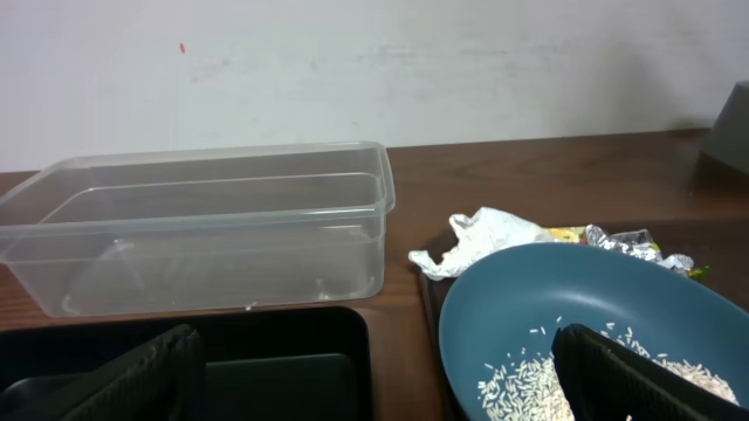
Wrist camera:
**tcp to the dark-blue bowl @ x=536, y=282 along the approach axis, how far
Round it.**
roughly 0.18 metres

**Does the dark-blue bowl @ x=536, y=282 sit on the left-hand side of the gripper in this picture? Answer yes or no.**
no

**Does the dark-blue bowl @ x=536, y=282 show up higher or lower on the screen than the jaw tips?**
higher

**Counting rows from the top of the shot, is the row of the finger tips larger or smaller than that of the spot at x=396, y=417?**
smaller

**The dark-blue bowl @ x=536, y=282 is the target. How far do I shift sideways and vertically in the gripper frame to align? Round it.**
right by 0.13 metres; down by 0.12 metres

